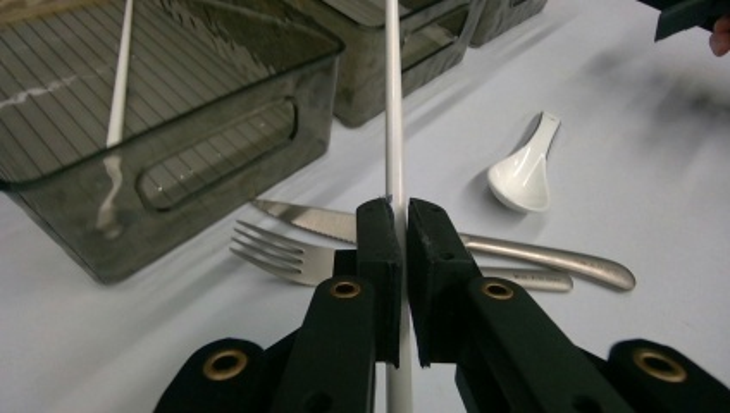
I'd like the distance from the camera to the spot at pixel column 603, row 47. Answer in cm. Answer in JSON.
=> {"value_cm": 39.7}
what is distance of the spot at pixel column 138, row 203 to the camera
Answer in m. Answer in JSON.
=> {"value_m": 0.158}
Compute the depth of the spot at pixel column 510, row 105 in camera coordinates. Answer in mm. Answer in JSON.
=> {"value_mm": 314}
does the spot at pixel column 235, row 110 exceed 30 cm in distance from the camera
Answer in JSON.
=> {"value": false}
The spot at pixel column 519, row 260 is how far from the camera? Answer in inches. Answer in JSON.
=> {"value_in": 8.9}
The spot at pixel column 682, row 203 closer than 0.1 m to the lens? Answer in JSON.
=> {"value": false}
